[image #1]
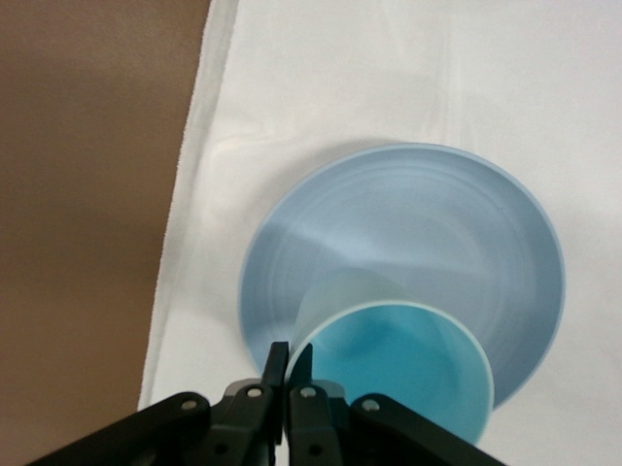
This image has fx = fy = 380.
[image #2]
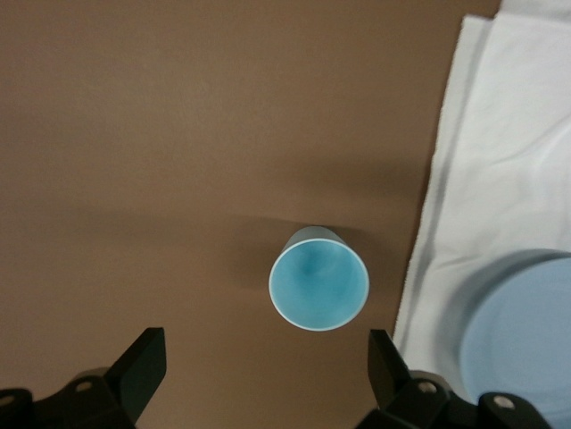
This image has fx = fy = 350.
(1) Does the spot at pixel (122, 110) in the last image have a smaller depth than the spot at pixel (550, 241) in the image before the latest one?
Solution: no
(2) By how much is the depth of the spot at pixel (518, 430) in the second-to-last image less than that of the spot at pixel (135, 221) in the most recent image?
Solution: 5.9 cm
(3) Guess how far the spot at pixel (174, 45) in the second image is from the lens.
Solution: 30.7 cm
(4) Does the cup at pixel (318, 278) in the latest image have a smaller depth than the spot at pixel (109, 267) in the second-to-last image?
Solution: no
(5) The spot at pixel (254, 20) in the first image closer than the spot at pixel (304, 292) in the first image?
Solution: yes
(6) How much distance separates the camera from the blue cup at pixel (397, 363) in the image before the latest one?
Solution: 20.4 cm
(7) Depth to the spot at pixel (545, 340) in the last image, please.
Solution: 35.5 cm
